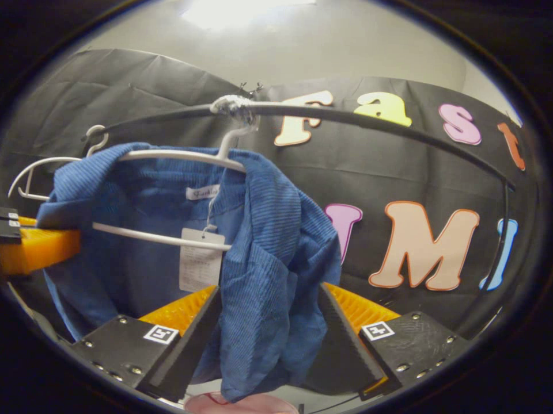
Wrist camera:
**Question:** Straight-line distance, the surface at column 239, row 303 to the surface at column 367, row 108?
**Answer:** 0.845 metres

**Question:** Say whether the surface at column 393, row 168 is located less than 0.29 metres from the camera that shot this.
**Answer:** no

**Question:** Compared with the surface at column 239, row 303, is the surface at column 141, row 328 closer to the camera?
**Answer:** yes

